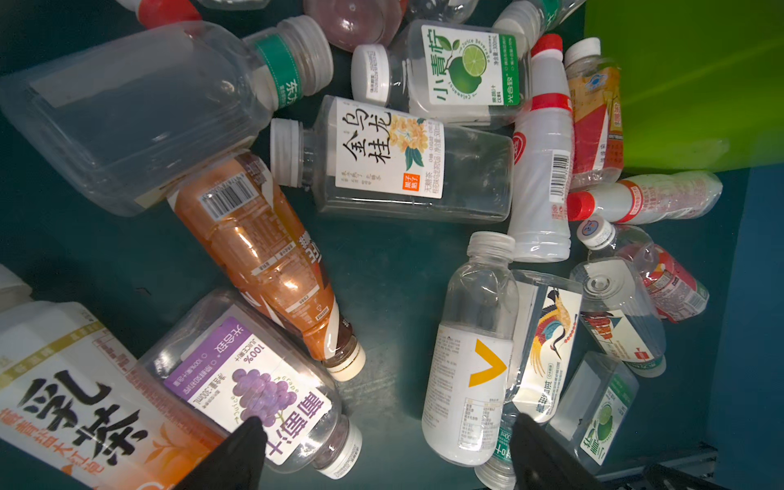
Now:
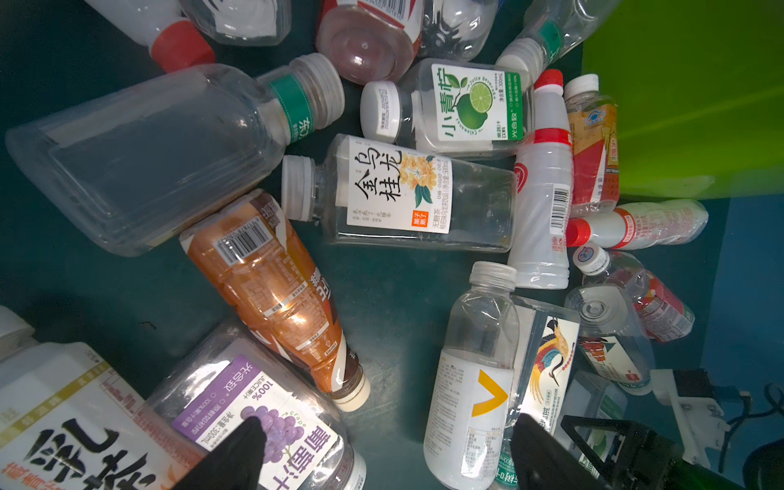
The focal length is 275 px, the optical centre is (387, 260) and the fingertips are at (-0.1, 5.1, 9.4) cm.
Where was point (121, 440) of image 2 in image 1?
[113, 394]
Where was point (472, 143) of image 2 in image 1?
[466, 107]
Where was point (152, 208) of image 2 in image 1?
[137, 161]
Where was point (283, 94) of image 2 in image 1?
[269, 55]
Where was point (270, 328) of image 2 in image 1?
[259, 288]
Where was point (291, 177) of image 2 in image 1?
[278, 140]
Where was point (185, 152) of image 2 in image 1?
[169, 106]
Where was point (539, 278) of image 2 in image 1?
[539, 248]
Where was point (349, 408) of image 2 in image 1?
[343, 378]
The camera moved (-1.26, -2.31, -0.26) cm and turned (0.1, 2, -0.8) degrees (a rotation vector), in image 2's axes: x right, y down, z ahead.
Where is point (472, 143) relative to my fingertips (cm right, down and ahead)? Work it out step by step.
In image 1: (466, 107)
Lens distortion: small, but non-square pixels can throw off triangulation
Depth by eye ≈ 22.3 cm
Right of the camera ≈ 6.9 cm
Down from the camera ≈ -9.0 cm
From the fingertips = (right, down, depth) - fingertips = (6.9, -9.0, 22.3) - (-0.1, 5.1, 9.4) = (7.0, -14.1, 12.9) cm
Would closing now pinch that exact spot? no
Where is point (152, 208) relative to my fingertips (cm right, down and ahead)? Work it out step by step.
In image 1: (137, 161)
Lens distortion: small
Without the rotation = (137, 161) rotated by (-0.1, -2, 0.8) degrees = (121, 155)
Shift in y = 155 - 208 = -53 px
Pixels from centre = 155 - 260 = -105 px
Depth = (focal length × move down - pixels from centre × move ahead) / shift = (275 × (-2.31) - (-105) × (-0.26)) / (-53) = (-635.25 - 27.3) / (-53) = -662.55 / (-53) = 12.5 cm
Right of the camera = (x - centre x) × depth / focal length = (152 - 387) × 12.5 / 275 = -10.7 cm
Down from the camera = (y - centre y) × depth / focal length = (208 - 260) × 12.5 / 275 = -2.4 cm
From the fingertips = (right, down, depth) - fingertips = (-10.7, -2.4, 12.5) - (-0.1, 5.1, 9.4) = (-10.6, -7.5, 3.1) cm
Would closing now pinch that exact spot? no
